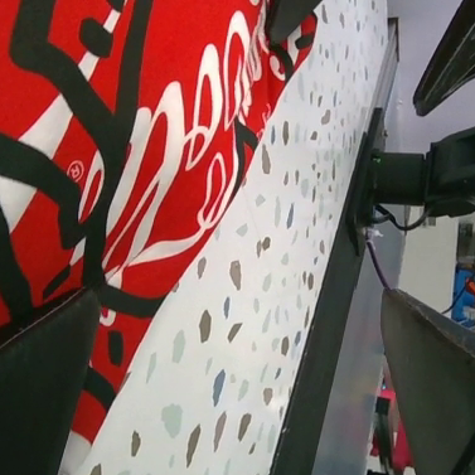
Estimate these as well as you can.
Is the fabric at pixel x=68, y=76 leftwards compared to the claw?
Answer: yes
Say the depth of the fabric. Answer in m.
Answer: Somewhere near 0.105 meters.
